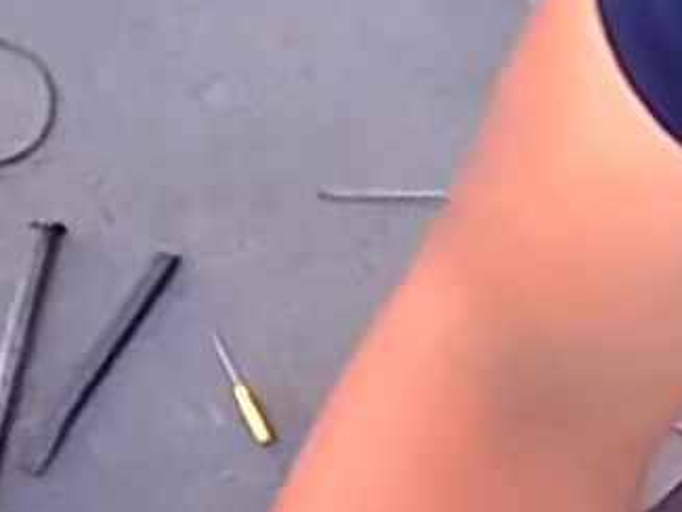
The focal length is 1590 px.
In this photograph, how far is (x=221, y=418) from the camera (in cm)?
145.9

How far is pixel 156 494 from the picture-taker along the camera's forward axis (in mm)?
1428

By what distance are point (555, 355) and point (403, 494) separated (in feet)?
0.160

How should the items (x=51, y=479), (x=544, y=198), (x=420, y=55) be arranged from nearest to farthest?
1. (x=544, y=198)
2. (x=51, y=479)
3. (x=420, y=55)

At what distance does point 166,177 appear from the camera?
155.3 centimetres

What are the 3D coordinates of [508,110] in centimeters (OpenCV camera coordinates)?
(4.0, -3.5, 38.1)

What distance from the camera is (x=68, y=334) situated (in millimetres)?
1489

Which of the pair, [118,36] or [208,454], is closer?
[208,454]

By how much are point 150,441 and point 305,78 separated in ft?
1.313

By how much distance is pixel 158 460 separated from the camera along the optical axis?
4.728 feet

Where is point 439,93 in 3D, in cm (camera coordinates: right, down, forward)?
(9.8, -16.2, 158.7)

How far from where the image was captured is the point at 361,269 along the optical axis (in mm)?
1509

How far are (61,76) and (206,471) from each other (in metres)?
0.452

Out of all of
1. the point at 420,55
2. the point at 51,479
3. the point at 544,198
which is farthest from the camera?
the point at 420,55

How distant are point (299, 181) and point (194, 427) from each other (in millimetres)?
265

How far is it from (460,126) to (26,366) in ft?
1.569

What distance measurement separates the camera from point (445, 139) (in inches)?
61.65

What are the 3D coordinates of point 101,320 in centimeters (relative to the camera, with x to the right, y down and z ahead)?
(-22.4, 6.0, 150.0)

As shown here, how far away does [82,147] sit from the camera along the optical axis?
5.196 feet

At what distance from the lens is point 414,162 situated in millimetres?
1556

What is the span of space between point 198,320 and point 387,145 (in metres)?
0.254

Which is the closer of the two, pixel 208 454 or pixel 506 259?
pixel 506 259
